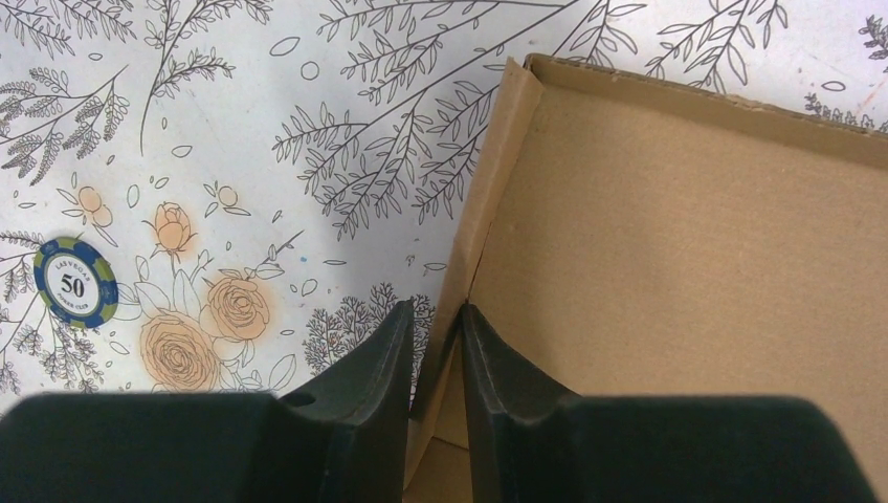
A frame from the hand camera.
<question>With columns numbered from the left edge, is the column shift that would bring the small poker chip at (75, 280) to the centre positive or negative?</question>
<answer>positive</answer>
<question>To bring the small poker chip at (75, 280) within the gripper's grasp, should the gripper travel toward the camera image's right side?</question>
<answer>no</answer>
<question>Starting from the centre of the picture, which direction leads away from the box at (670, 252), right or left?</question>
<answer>left</answer>
